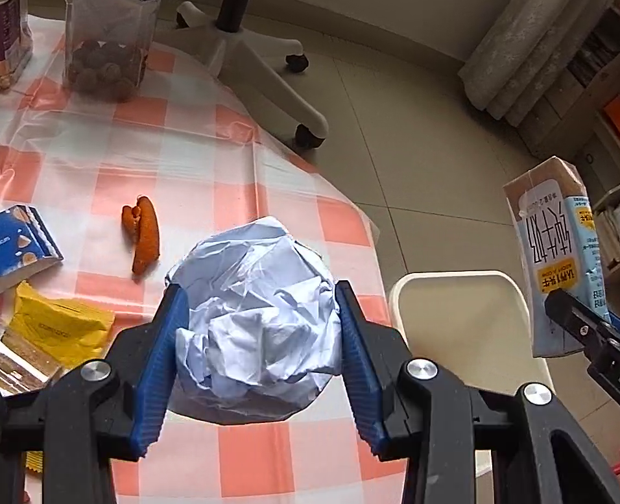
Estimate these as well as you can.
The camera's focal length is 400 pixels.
59 centimeters: is pixel <382, 481> farther than that from the camera? Reply YES or NO. NO
40 centimeters: is pixel <539, 28> farther than that from the camera? Reply YES or NO. YES
5 centimeters: is pixel <253, 309> farther than that from the camera? Reply YES or NO. YES
20 centimeters: is pixel <25, 183> farther than that from the camera? Reply YES or NO. YES
